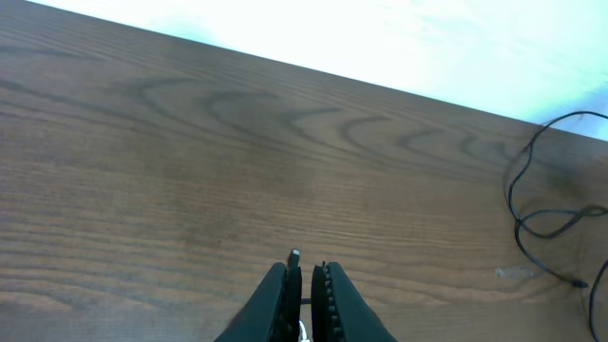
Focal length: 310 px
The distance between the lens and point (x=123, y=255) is 319 millimeters.
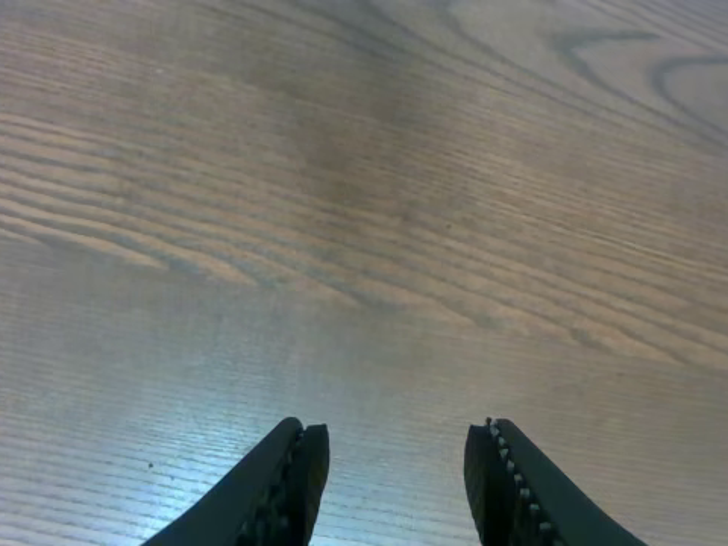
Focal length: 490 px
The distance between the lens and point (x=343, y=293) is 355 millimeters.
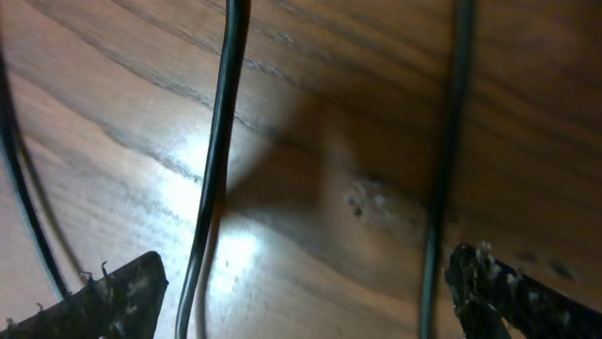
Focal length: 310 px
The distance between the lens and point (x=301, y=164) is 100 millimeters.
